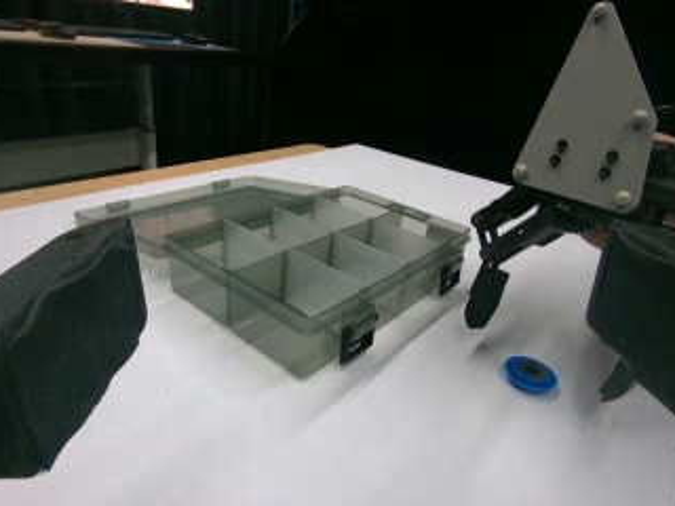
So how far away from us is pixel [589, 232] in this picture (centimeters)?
27.4 cm
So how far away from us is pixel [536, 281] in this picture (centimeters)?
40.0 cm
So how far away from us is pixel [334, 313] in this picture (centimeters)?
24.2 cm
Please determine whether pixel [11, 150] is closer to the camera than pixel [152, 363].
No
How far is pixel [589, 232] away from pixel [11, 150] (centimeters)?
128.1 cm
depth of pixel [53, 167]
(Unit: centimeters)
115.7 cm
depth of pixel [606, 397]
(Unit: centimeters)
23.4 cm
